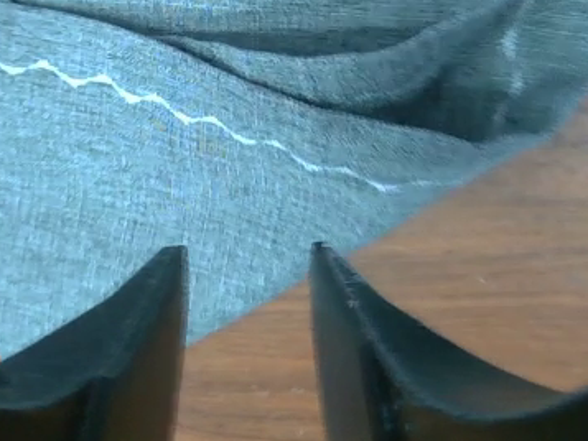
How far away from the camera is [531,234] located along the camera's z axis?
21.2 cm

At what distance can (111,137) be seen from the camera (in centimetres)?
23.7

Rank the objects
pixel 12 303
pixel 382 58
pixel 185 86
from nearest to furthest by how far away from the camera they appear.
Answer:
pixel 382 58
pixel 185 86
pixel 12 303

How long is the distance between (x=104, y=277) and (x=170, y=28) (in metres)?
0.12

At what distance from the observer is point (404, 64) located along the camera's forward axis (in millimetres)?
190

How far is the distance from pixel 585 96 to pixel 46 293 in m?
0.22

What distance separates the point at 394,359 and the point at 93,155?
0.19 m

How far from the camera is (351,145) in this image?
0.691 feet

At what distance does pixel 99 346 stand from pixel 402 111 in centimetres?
13.7

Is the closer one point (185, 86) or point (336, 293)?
point (336, 293)

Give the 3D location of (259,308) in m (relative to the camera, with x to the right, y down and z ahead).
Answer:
(-0.014, 0.035, 0.261)

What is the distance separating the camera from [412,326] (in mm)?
99

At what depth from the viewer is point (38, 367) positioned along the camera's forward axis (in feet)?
0.26

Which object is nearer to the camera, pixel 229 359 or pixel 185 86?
pixel 185 86

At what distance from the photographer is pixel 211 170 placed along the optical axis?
0.23 meters

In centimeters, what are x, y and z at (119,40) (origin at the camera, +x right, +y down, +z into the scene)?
(-6.0, -6.2, 21.6)

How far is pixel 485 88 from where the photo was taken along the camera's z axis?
0.19 meters

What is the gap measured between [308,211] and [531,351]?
0.09 meters

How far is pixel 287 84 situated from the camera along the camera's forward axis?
208 mm

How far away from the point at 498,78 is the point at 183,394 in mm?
199

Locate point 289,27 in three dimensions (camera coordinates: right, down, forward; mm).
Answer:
(-2, -60, 198)

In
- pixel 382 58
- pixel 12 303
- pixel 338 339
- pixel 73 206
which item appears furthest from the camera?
pixel 12 303

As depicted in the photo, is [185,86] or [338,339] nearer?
[338,339]
